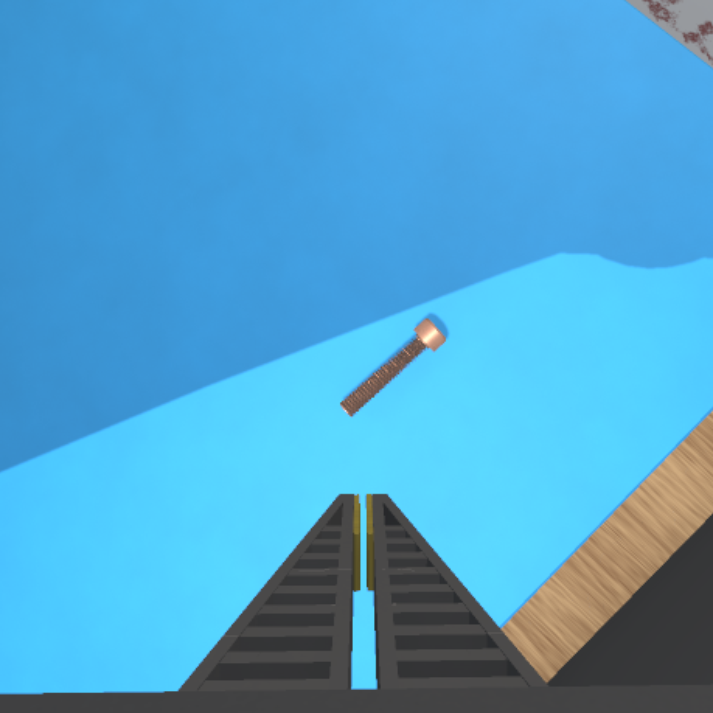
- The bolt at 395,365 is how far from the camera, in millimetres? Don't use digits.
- Three hundred eighty-four millimetres
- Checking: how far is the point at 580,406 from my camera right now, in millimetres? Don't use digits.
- Three hundred seventy-nine millimetres
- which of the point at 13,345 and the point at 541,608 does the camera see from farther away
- The point at 541,608
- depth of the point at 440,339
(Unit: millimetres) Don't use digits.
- Three hundred seventy-seven millimetres
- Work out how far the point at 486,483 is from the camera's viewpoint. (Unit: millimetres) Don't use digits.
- Three hundred eighty-six millimetres
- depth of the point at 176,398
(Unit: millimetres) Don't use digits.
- Four hundred nineteen millimetres
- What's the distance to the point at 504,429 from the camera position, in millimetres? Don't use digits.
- Three hundred eighty-five millimetres
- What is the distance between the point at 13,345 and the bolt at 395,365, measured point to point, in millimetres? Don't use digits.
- Two hundred sixty-four millimetres
